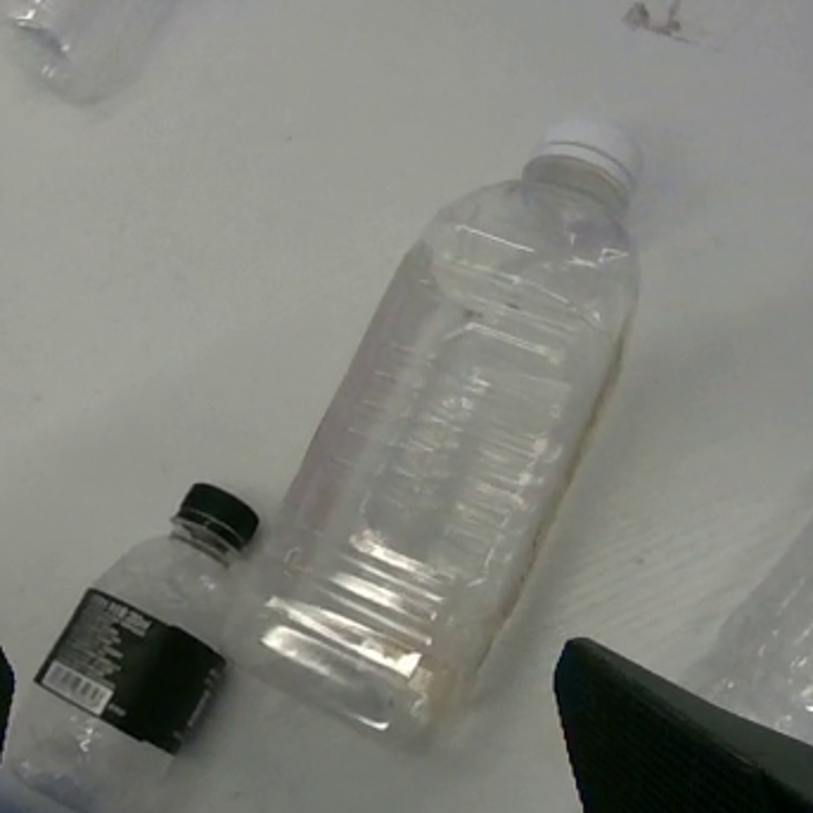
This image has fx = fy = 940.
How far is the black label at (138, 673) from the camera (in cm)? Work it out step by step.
Physical span ≈ 6.1 cm
Edges: (62, 633), (204, 708)
Span in pixels = sqrt((204 - 62)^2 + (708 - 633)^2) = 161 px
Distance from the camera = focal length * physical span / span in pixels = 940 * 6.1 / 161 = 35.6 cm
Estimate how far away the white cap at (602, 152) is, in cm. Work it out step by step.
Physical span ≈ 3.6 cm
Edges: (550, 129), (641, 170)
Span in pixels = sqrt((641 - 550)^2 + (170 - 129)^2) = 100 px
Distance from the camera = focal length * physical span / span in pixels = 940 * 3.6 / 100 = 33.8 cm
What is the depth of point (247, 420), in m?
0.41
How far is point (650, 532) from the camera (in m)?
0.35
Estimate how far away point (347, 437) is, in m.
0.31
